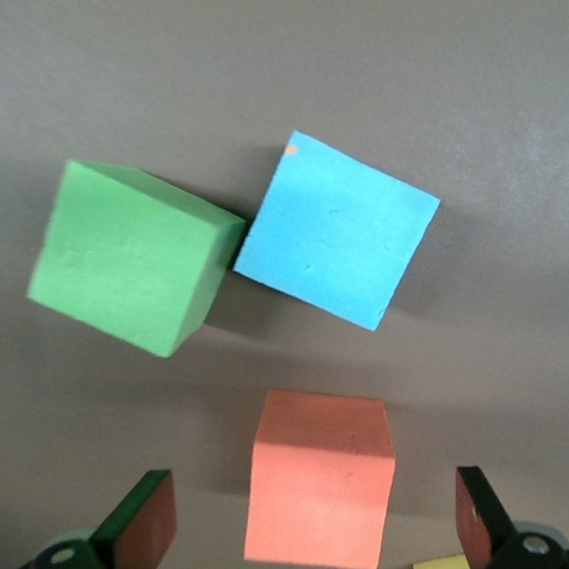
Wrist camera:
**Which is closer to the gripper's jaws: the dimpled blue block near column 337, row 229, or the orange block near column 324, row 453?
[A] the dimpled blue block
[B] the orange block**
[B]

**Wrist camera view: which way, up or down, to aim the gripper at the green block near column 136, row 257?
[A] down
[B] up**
[B]

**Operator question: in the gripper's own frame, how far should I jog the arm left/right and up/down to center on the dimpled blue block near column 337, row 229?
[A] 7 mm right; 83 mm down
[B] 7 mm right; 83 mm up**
[B]

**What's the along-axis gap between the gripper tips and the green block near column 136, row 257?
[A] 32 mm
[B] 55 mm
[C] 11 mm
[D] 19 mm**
[A]

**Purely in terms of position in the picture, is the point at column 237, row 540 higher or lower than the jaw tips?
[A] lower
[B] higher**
[A]

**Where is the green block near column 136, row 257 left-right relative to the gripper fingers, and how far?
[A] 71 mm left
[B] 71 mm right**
[A]

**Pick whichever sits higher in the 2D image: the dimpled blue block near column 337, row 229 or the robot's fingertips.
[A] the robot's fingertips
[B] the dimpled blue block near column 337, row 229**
[B]

